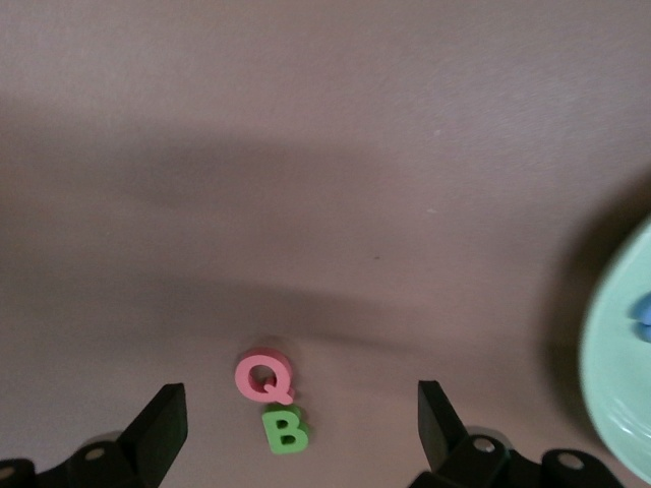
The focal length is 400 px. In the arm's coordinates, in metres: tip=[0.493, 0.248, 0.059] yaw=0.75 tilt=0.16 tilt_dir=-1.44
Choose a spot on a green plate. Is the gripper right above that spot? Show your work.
Green plate: pixel (615, 358)
Going straight down, the gripper lands at: (318, 322)
Offset right in the picture ≈ 0.162 m
Offset up in the picture ≈ -0.014 m
Picture right, in the arm's axes = (cos(yaw), sin(yaw)) = (cos(0.75), sin(0.75)) = (0.732, 0.682)
Picture up, in the arm's axes = (-sin(yaw), cos(yaw)) = (-0.682, 0.732)
Move = offset right × picture right + offset up × picture up = 0.162 × (0.732, 0.682) + (-0.014) × (-0.682, 0.732) = (0.128, 0.100) m
New position = tip + move = (0.493, 0.248) + (0.128, 0.100) = (0.621, 0.348) m
Length of the move = √(0.128² + 0.100²) = 0.162 m
Lined up (within 0.02 m)? 0.162 ≥ 0.02, so no
